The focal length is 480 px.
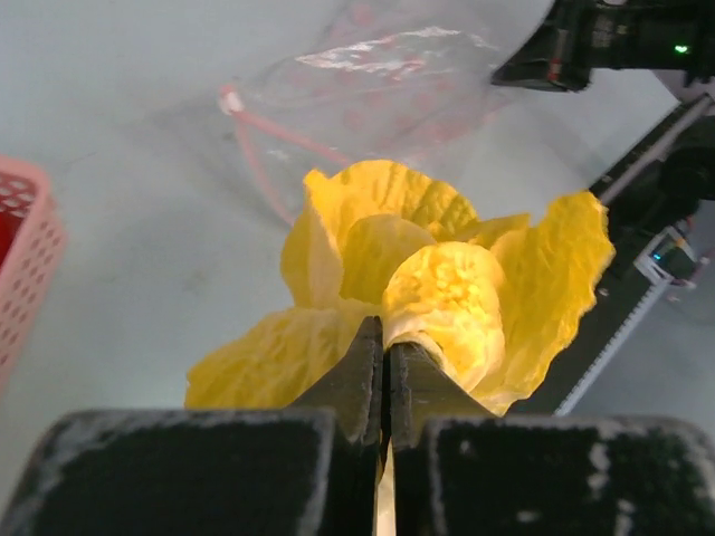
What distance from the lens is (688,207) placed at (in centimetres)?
48.1

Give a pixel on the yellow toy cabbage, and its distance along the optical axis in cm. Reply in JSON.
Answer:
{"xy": [444, 290], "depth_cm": 13.8}

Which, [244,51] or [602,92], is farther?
[602,92]

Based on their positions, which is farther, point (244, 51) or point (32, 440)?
point (244, 51)

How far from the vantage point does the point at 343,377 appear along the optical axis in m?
0.10

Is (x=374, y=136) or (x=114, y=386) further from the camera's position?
(x=374, y=136)

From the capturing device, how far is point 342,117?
50.7 cm

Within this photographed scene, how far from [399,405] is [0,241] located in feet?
1.20

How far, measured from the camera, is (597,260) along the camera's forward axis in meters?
0.15

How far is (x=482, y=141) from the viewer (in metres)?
0.55

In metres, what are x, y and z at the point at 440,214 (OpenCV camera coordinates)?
(0.032, -0.020, 0.184)

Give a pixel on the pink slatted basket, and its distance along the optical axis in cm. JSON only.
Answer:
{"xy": [2, 302], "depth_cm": 30.6}

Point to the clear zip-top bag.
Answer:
(365, 95)

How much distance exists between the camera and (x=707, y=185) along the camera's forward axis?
447mm

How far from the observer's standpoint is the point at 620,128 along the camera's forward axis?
623 millimetres

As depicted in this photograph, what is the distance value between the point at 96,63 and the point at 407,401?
49.5cm

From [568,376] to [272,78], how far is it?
1.418 feet

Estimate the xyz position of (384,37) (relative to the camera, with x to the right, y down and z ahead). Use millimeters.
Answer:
(33, -271, 561)

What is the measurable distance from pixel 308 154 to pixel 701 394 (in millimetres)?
510

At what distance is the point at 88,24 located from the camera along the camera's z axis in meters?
0.47
